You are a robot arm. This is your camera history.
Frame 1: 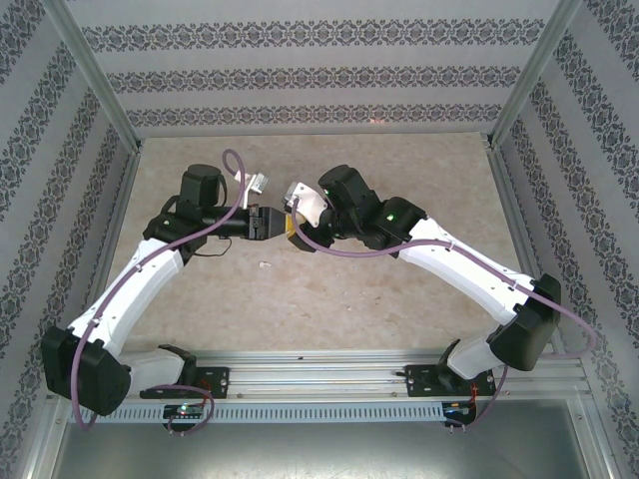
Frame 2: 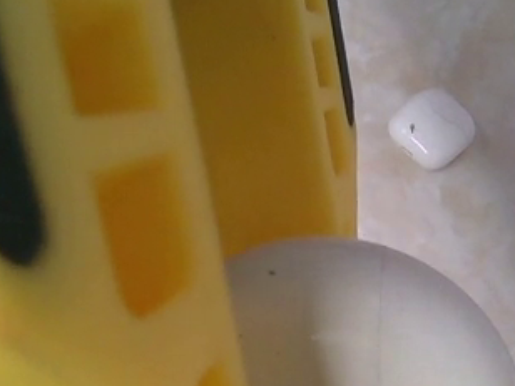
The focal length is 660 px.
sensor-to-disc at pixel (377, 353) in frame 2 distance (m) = 0.07
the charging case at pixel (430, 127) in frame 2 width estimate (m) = 0.05
